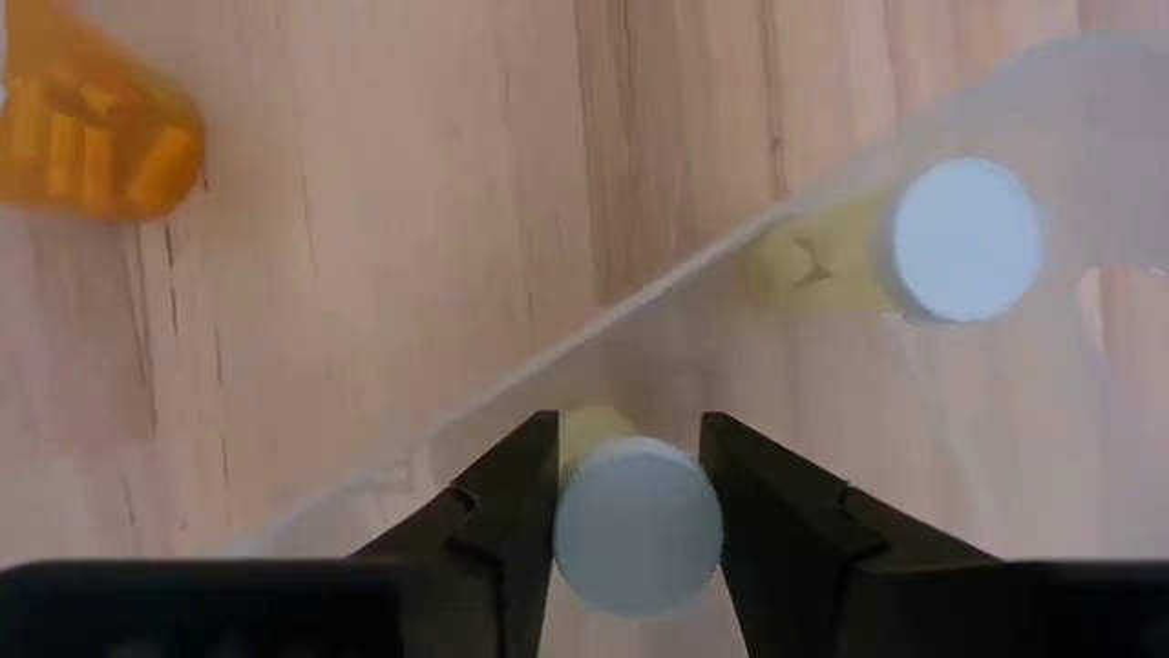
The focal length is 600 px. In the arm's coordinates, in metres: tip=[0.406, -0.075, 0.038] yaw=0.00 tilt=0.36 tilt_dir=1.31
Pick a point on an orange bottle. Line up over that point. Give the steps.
Orange bottle: at (92, 119)
Spot straight below the gripper: (636, 433)
Offset right in the picture ≈ -0.109 m
Offset up in the picture ≈ 0.061 m
Picture right, in the arm's axes = (cos(yaw), sin(yaw)) = (cos(0.00), sin(0.00)) = (1.000, 0.000)
Picture up, in the arm's axes = (-sin(yaw), cos(yaw)) = (0.000, 1.000)
Move = offset right · picture right + offset up · picture up = -0.109 · (1.000, 0.000) + 0.061 · (0.000, 1.000) = (-0.109, 0.061) m
Target = tip + move = (0.406, -0.075) + (-0.109, 0.061) = (0.297, -0.014) m
Distance to move = √((-0.109)² + 0.061²) = 0.125 m
Lined up already (within 0.02 m)? 0.125 ≥ 0.02, so no
